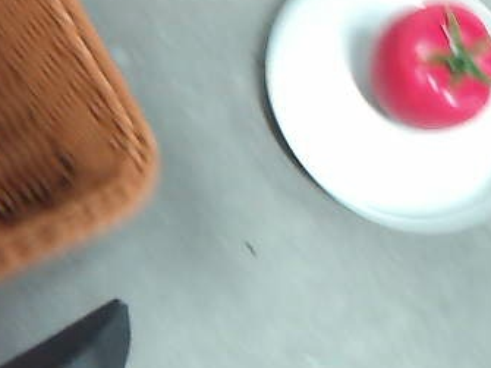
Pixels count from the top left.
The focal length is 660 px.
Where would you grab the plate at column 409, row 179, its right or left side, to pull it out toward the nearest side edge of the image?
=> Right.
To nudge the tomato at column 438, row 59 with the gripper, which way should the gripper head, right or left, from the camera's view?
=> Right.
